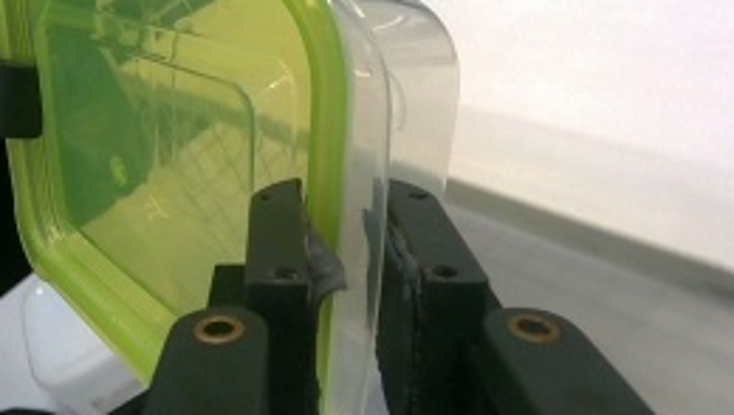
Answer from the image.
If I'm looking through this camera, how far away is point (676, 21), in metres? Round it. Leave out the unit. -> 0.30
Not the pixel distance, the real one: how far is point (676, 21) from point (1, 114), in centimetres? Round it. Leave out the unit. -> 29
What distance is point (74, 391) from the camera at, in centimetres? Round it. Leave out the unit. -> 42
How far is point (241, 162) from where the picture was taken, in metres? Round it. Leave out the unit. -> 0.16
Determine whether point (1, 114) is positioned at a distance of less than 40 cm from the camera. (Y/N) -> Y
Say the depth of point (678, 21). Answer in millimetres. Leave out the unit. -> 297
